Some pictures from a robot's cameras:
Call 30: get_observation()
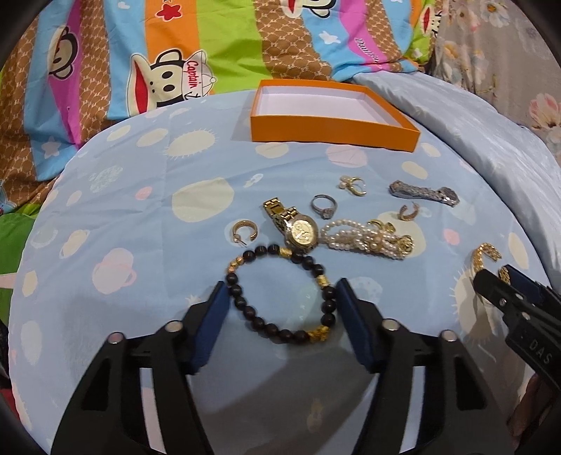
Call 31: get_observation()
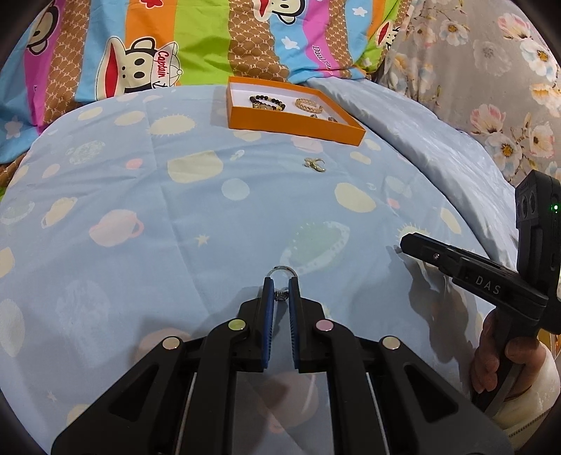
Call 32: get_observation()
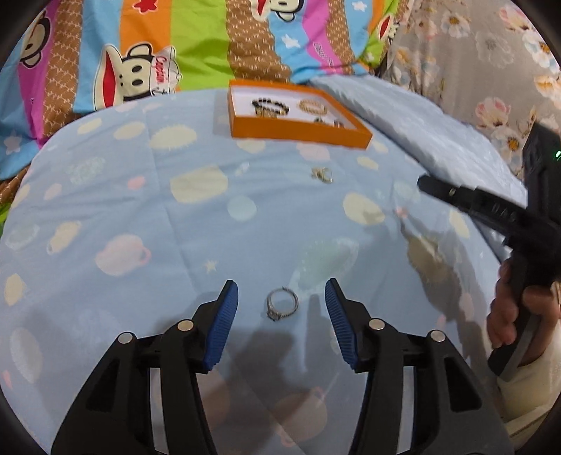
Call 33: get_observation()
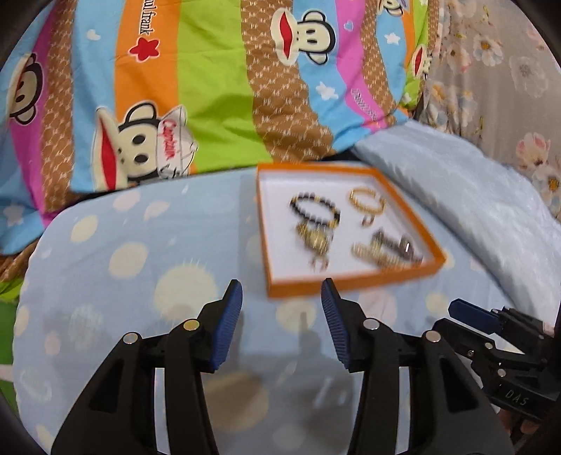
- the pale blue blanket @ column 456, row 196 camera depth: 31.1 cm
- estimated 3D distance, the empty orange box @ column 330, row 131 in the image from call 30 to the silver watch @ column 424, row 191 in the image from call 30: 11.8 cm
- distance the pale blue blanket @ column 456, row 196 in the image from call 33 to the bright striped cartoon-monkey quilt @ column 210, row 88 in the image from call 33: 51.8 cm
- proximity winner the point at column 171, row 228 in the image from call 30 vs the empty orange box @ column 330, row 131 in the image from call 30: the point at column 171, row 228 in the image from call 30
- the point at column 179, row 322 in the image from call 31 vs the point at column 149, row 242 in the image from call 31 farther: the point at column 149, row 242 in the image from call 31
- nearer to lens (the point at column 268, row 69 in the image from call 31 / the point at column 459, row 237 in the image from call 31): the point at column 459, row 237 in the image from call 31
